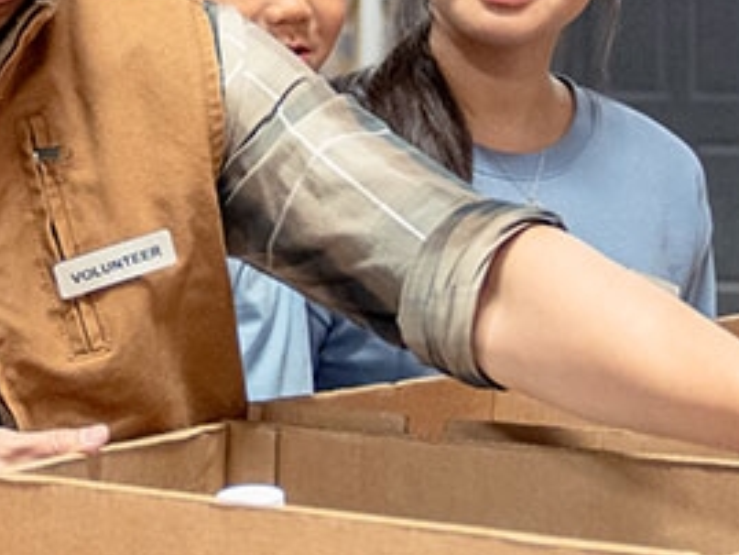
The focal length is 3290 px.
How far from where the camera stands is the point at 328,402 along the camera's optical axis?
7.15ft

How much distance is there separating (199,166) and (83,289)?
12 centimetres

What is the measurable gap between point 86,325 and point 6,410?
0.08 meters

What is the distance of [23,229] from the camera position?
2.14 m

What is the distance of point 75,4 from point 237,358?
0.26 meters

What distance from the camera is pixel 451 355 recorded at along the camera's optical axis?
211cm

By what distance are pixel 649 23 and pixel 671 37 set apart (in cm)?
10

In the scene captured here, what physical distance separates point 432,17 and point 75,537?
1588mm

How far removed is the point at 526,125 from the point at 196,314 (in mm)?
1037

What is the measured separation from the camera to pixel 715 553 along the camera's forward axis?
1904 mm

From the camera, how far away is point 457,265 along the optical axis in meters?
2.09

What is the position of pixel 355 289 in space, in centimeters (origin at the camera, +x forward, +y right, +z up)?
(220, -1, -1)

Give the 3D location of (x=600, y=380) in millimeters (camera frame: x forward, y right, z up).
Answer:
(2015, 141, -63)

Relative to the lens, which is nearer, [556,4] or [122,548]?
[122,548]

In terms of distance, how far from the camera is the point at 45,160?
7.06ft

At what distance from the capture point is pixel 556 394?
206 cm

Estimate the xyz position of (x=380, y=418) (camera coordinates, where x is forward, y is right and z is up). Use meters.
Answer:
(2.10, 0.01, -0.09)

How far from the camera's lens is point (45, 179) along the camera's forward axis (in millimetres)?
2149

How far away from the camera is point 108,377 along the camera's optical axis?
2161 millimetres
